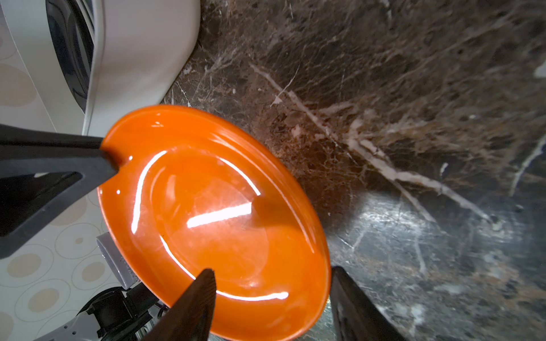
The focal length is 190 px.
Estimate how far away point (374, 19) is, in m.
0.097
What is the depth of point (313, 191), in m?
0.149
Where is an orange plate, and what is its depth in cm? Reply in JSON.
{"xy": [203, 203], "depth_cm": 12.2}
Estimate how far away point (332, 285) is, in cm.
8.8
